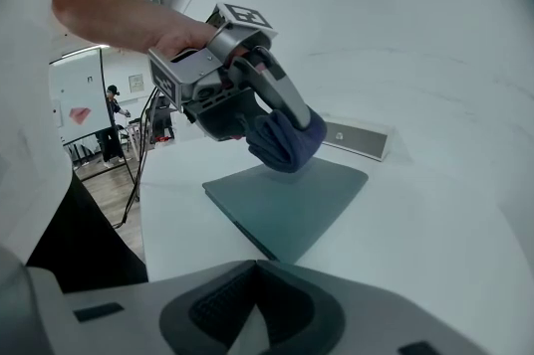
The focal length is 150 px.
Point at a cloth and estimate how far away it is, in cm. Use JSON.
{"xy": [286, 142], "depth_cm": 14.4}
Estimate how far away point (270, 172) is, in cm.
22.1
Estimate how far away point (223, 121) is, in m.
0.176
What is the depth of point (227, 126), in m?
0.179
